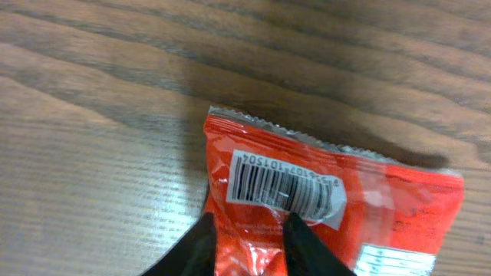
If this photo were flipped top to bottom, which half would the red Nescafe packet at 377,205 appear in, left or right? Right
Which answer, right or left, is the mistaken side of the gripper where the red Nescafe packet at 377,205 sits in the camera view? Left
